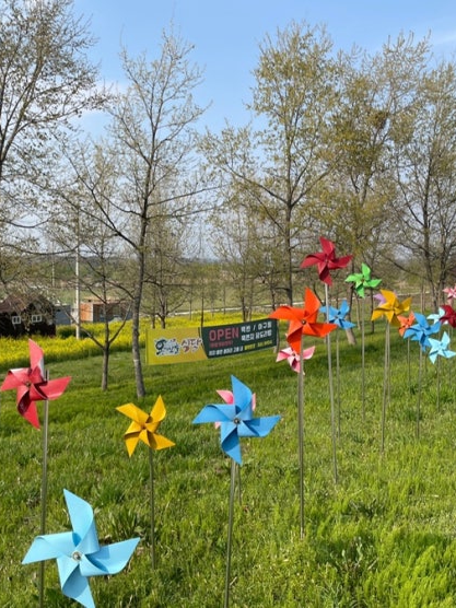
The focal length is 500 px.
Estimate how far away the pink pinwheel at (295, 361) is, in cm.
493.6
